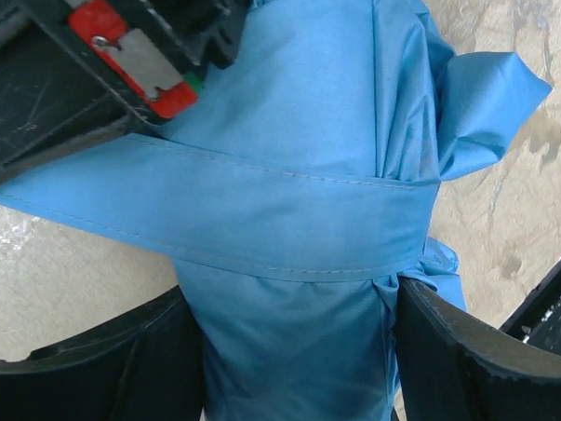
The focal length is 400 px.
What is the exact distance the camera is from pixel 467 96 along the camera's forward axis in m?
0.115

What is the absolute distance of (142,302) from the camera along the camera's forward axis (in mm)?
152

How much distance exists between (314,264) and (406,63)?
60 millimetres

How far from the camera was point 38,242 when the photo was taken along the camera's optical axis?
139 millimetres

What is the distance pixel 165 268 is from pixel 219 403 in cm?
5.2

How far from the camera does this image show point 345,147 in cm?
10.1

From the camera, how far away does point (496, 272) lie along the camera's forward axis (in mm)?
194

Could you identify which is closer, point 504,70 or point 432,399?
point 432,399

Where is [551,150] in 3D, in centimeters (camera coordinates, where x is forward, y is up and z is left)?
(18.7, 3.0, -13.6)

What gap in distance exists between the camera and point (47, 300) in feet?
0.470

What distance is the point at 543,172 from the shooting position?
18.9cm

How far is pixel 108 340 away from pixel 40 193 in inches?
2.07

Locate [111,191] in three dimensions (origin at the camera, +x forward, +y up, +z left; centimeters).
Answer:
(11.1, 0.5, 4.4)

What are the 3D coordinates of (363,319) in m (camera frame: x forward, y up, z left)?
(0.112, -0.031, -0.023)

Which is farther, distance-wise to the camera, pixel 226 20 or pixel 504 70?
pixel 504 70

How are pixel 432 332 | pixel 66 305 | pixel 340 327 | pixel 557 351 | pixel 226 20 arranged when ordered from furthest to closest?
pixel 557 351 → pixel 66 305 → pixel 340 327 → pixel 432 332 → pixel 226 20

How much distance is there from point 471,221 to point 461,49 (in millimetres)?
78

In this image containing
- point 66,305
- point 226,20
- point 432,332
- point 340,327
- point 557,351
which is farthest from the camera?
point 557,351

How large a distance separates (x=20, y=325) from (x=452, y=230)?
0.174 m

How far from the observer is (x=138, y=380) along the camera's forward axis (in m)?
0.085

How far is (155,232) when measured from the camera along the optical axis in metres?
0.110

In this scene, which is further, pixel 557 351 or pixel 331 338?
pixel 557 351

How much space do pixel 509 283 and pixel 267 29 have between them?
0.179 m
